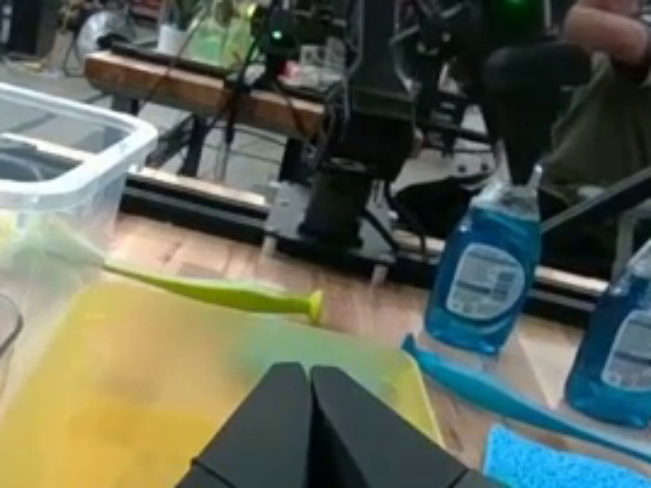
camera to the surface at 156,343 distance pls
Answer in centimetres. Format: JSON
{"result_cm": 41.6}
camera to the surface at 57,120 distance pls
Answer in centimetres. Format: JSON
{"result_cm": 45.5}
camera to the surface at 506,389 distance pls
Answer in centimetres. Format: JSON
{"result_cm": 55.5}
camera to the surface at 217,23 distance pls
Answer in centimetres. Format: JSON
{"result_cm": 237.9}
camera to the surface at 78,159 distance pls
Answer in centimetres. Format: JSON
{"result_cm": 44.3}
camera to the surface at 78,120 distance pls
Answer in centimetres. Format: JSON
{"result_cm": 45.2}
